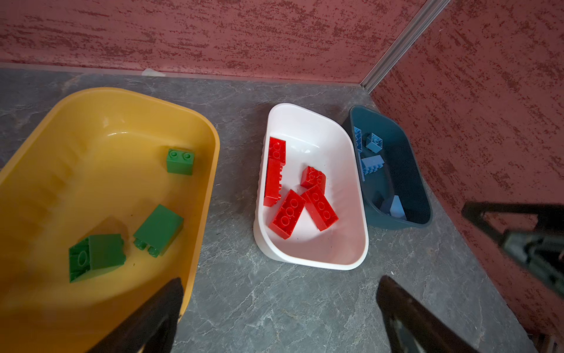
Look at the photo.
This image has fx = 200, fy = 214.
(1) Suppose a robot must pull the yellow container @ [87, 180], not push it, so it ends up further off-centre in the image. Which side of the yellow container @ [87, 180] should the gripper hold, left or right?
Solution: left
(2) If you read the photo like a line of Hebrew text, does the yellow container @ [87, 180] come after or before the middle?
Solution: after
